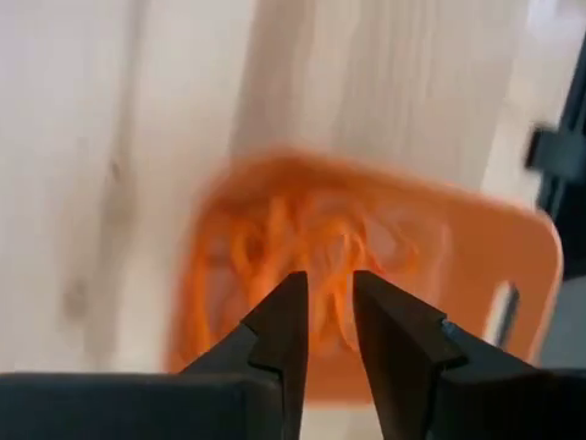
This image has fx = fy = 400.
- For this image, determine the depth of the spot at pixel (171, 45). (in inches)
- 6.2 inches
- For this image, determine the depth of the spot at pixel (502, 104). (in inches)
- 8.4 inches
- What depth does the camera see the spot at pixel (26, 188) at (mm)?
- 151 millimetres
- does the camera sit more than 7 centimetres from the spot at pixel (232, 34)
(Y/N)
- Y
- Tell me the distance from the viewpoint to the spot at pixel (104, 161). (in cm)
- 15.8 centimetres
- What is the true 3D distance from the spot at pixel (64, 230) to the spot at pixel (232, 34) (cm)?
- 10.5 centimetres
